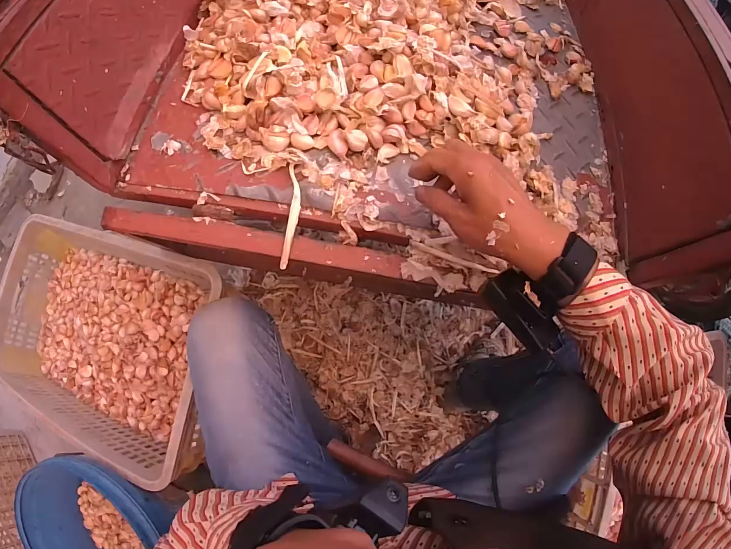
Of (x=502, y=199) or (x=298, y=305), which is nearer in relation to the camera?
(x=502, y=199)

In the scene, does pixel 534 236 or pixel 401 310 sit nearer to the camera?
pixel 534 236

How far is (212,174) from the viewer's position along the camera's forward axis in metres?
0.361

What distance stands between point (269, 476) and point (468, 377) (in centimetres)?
37.5

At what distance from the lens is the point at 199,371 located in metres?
0.389

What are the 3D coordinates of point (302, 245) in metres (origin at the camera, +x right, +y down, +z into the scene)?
(-0.062, -0.029, 0.356)

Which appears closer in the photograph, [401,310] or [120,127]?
[120,127]

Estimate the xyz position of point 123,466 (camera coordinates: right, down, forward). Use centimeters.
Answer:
(-38.3, 32.2, 43.6)

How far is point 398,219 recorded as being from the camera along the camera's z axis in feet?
1.194

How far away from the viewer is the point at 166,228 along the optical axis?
13.38 inches

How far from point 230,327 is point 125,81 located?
331 mm

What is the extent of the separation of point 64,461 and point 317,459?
16.30 inches

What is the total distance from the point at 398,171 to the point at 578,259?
0.703 feet

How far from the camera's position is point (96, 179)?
314mm

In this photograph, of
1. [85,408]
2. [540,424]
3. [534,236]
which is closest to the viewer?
[534,236]

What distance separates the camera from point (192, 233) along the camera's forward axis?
342mm

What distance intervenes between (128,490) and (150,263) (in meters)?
0.422

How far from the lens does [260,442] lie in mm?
375

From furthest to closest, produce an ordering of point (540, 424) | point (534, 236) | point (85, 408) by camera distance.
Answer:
point (85, 408) > point (540, 424) > point (534, 236)

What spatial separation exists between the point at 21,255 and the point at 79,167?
552 millimetres

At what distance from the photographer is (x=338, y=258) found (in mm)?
357

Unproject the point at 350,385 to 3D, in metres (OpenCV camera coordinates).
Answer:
(-0.027, 0.213, 0.678)

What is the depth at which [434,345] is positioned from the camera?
67.3 centimetres
